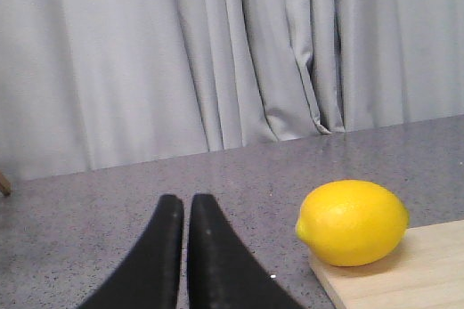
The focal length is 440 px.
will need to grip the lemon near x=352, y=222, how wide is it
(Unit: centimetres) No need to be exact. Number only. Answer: 9
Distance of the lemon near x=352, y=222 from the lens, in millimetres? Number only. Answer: 327
